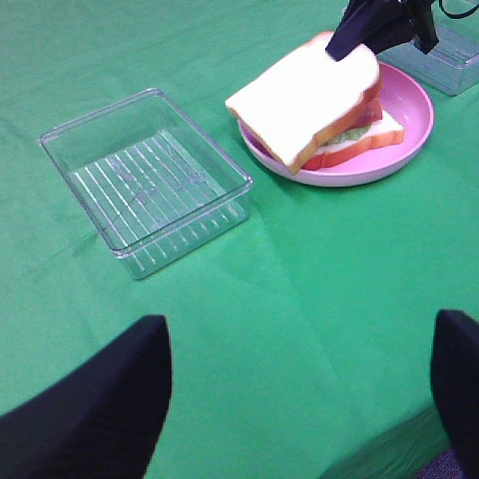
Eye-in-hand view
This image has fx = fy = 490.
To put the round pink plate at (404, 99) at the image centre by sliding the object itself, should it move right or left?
left
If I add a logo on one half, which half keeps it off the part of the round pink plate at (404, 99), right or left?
left
